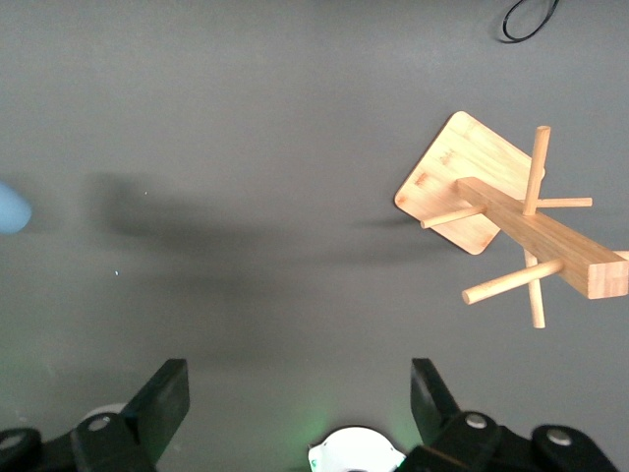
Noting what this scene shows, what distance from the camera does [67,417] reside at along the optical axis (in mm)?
766

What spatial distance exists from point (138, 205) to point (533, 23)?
0.632 metres

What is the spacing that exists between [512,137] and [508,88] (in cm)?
6.8

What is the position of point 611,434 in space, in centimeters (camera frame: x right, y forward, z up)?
(52.5, 67.4, -35.1)

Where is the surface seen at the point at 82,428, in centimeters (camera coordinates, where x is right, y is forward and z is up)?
(-6.5, 10.4, -5.3)

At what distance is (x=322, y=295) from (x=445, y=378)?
0.265 meters

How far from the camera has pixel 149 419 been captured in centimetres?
11.9

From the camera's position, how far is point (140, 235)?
0.632m

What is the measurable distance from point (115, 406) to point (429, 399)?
80.9cm

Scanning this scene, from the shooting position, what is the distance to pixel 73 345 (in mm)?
710

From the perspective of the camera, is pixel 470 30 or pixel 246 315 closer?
pixel 470 30

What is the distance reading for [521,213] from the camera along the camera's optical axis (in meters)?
0.354

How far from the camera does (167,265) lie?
2.113 feet

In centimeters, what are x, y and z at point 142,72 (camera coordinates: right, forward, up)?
(-25.6, 55.4, 24.2)

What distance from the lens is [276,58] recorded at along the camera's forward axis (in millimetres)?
534

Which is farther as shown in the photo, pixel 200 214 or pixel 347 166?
pixel 200 214

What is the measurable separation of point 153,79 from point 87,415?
2.177ft

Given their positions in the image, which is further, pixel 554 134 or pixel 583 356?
pixel 583 356

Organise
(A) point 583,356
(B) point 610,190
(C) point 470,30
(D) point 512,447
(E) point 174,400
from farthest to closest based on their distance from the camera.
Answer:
1. (A) point 583,356
2. (B) point 610,190
3. (C) point 470,30
4. (E) point 174,400
5. (D) point 512,447

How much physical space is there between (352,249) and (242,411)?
0.390m

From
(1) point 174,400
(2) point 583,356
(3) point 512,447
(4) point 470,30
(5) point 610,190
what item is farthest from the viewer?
(2) point 583,356

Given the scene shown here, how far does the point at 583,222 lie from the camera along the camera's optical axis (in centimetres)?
56.8

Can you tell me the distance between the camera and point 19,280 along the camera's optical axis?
67.8 centimetres
